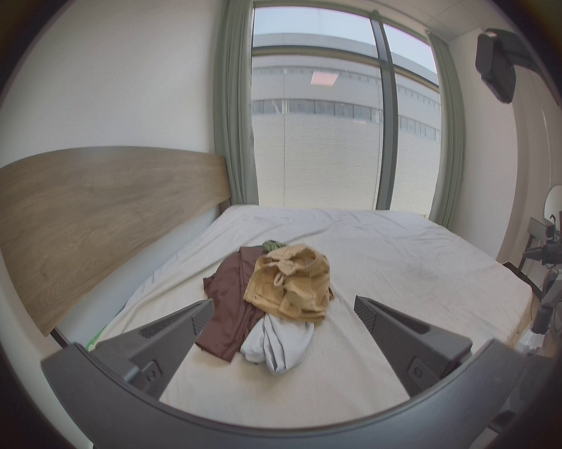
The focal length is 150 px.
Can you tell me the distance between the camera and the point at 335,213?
123.2 cm

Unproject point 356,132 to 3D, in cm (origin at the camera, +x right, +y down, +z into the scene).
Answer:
(77.5, -94.1, 130.4)

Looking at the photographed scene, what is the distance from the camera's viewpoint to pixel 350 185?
1.495 metres

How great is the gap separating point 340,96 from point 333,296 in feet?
5.735

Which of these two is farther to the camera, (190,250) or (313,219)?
(313,219)

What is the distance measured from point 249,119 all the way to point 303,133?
53.6 centimetres

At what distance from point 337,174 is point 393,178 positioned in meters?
0.600

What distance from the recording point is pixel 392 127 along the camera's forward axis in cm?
113.3

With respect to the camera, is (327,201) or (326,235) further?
(327,201)

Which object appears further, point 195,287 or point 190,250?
point 190,250

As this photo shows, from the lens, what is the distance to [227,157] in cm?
125.6

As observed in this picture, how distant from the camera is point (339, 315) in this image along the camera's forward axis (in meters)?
0.363

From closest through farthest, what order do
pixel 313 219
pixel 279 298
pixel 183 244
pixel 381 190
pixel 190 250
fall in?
pixel 279 298 < pixel 190 250 < pixel 183 244 < pixel 313 219 < pixel 381 190

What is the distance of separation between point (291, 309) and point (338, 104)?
174.4 centimetres

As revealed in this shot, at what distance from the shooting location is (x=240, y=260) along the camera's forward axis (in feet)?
1.640

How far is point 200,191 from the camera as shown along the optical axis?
2.924 feet

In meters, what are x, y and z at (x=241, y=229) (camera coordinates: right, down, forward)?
(-0.241, 0.026, 0.903)

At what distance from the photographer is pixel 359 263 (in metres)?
0.579

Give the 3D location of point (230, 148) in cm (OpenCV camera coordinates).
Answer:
(-44.9, -68.3, 122.3)

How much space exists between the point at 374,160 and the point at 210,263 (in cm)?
174.6

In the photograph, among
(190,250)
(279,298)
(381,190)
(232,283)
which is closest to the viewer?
(279,298)

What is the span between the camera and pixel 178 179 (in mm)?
682

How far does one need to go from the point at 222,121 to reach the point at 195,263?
4.025ft
